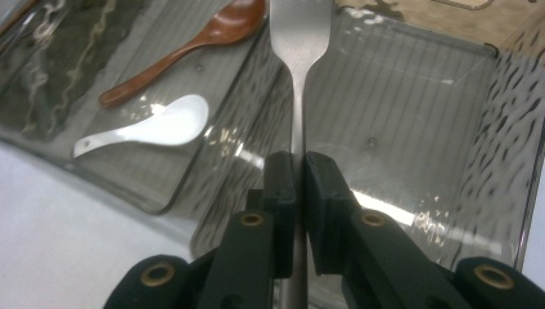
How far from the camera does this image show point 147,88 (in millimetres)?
272

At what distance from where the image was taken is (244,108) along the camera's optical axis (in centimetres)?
18.5

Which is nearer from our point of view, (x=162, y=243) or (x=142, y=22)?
(x=162, y=243)

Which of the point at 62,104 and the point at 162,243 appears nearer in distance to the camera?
the point at 162,243

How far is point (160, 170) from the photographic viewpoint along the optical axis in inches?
9.67

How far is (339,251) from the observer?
0.238ft

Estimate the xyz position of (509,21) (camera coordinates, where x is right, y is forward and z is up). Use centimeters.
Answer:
(20.8, 24.3, 11.7)

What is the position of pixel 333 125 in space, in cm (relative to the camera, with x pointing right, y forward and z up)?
(5.3, 23.9, 2.5)

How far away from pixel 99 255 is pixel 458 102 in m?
0.328

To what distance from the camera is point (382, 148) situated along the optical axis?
0.231 metres

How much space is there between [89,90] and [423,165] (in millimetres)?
318

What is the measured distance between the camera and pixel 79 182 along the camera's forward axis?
0.252 meters

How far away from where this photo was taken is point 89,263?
0.230 m

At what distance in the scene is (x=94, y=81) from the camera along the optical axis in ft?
0.916

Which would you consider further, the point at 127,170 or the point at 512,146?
the point at 127,170

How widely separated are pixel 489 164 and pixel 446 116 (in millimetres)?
57

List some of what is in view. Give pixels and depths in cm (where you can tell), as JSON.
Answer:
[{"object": "fork", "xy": [298, 39]}, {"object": "bin floor", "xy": [413, 129], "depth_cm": 23.3}]

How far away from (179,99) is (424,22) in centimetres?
23.8
